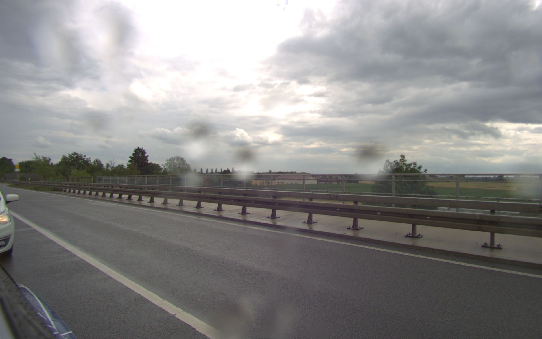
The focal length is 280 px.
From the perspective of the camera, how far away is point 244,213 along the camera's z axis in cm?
943

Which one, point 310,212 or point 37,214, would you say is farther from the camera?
point 37,214

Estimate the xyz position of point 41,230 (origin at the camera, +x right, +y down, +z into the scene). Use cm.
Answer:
(-614, 163, 768)

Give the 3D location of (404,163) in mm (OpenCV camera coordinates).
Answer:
(18136, -682, 37096)

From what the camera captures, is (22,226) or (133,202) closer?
(22,226)

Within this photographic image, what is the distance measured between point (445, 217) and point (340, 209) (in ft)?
6.96

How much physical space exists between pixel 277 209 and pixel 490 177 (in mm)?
5919

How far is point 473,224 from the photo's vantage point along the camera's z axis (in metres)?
5.16

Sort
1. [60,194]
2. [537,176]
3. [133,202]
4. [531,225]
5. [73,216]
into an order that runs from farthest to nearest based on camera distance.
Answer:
1. [60,194]
2. [133,202]
3. [73,216]
4. [537,176]
5. [531,225]

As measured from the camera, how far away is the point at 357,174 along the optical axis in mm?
10170

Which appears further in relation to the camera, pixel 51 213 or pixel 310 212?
pixel 51 213

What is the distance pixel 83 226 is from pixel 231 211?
15.3 ft

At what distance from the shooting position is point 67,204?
14947 millimetres

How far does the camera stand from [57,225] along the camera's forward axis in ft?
27.5

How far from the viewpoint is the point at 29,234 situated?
22.9ft

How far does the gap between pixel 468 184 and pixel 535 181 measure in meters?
1.38

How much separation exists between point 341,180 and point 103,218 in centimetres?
857

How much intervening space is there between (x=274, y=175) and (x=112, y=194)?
11103mm

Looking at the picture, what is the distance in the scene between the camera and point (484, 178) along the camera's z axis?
7.84 m

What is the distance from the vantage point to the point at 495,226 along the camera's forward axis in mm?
4928

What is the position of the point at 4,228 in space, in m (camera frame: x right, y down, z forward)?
(-4.79, 1.06, 5.16)

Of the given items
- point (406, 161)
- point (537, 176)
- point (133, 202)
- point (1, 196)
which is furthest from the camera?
point (406, 161)

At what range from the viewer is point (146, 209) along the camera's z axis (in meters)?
12.0
